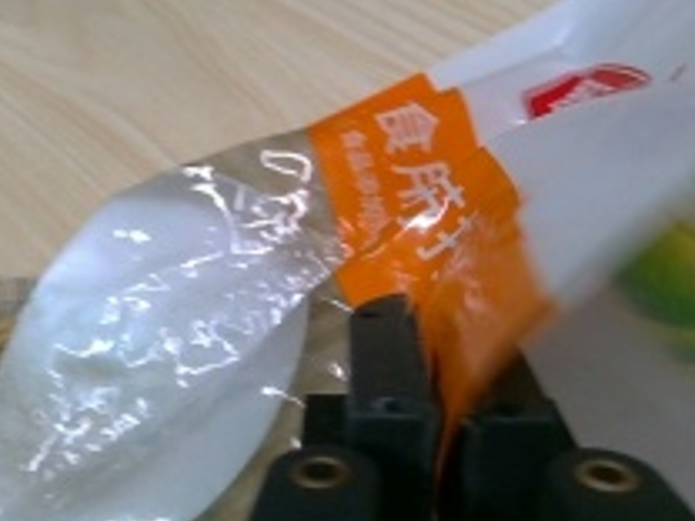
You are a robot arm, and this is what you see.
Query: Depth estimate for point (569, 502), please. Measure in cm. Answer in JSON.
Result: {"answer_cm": 6.3}
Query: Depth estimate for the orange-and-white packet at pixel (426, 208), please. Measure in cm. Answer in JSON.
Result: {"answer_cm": 14.7}
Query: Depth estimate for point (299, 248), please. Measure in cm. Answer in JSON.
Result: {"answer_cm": 14.6}
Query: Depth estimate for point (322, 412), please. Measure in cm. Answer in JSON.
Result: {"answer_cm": 8.7}
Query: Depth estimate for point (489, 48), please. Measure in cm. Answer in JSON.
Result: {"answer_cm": 19.7}
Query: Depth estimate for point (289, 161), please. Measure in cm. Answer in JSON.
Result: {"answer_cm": 15.9}
